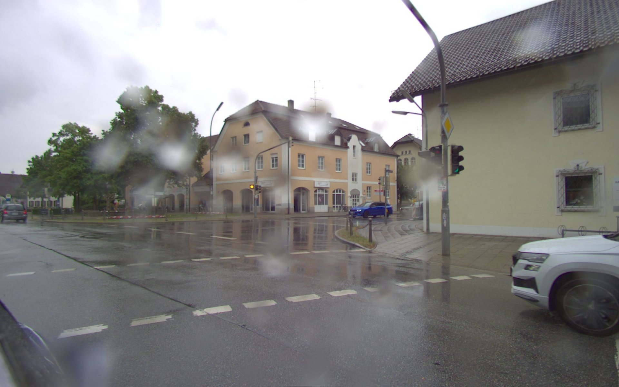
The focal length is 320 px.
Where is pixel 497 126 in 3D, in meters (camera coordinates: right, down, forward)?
(7.56, -2.51, 12.57)

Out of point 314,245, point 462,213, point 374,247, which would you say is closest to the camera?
point 374,247

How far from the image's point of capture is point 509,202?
40.2 feet

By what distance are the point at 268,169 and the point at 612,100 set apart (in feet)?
95.5

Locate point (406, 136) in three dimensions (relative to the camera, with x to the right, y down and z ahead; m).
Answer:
(19.94, -10.57, 62.83)

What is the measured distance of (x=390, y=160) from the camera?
47.0 m

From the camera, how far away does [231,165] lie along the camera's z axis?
40.0m

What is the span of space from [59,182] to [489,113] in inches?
1989

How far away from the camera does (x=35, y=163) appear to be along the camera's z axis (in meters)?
56.0

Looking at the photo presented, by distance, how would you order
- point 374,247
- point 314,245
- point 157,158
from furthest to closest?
point 314,245 > point 157,158 > point 374,247

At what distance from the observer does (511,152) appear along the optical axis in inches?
483

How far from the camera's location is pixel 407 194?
48801 millimetres

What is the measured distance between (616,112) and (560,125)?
145 centimetres

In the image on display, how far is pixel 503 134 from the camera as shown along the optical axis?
12465 mm

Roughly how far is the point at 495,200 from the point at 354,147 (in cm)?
3022

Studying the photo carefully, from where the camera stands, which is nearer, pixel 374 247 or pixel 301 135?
pixel 374 247

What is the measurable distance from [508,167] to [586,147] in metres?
2.30

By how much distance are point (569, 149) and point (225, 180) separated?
35.0m

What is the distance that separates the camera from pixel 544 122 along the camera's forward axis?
456 inches

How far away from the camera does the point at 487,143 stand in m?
12.8

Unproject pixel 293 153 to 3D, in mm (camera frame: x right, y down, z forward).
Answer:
(-1176, -4107, 35198)

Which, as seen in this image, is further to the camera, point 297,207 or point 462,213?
point 297,207

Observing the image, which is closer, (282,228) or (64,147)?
(282,228)
